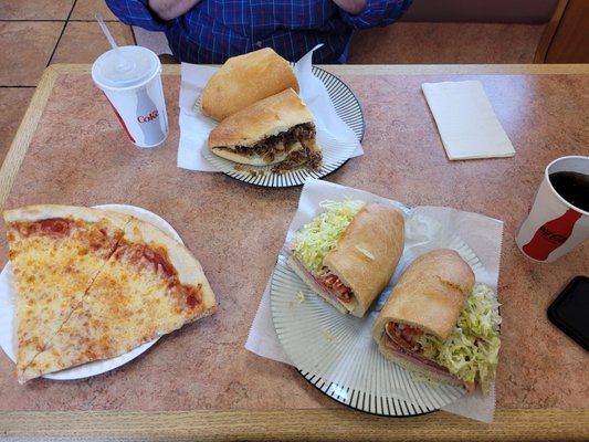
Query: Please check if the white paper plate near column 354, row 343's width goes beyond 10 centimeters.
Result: Yes
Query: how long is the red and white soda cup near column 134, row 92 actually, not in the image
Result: 13.0 centimeters
